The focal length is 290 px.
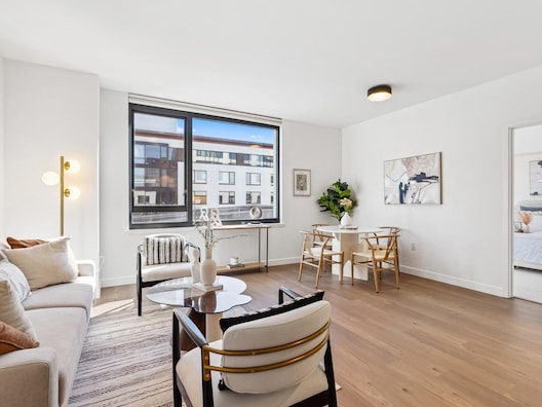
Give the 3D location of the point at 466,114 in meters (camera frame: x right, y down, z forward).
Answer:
(2.66, -1.20, 3.85)

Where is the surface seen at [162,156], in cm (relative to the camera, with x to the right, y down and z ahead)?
(-166, -72, 462)

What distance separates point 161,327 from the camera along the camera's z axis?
2.82m

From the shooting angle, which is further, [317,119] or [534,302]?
[317,119]

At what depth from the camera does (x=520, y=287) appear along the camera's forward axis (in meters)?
3.78

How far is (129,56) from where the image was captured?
3187mm

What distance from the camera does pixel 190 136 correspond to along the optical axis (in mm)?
4793

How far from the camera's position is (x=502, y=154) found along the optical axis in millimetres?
3467

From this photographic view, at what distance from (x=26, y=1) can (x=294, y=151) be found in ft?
13.3

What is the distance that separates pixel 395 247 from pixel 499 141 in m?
1.83

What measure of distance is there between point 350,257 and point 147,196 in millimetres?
3198

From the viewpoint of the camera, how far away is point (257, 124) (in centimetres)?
543

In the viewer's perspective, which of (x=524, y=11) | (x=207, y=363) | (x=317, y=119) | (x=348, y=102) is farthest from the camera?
(x=317, y=119)

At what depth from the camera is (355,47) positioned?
289 cm

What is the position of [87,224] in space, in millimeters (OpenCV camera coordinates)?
(-2227, 257, 3707)

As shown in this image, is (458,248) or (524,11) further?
(458,248)

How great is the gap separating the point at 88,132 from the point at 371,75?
350 cm

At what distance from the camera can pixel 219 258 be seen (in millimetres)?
4917

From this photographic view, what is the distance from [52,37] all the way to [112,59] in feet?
1.69

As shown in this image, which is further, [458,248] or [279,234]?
[279,234]

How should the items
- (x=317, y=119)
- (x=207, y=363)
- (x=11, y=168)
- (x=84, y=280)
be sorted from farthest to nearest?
(x=317, y=119), (x=11, y=168), (x=84, y=280), (x=207, y=363)

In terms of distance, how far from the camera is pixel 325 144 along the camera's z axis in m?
5.95

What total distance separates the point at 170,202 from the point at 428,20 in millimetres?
3962
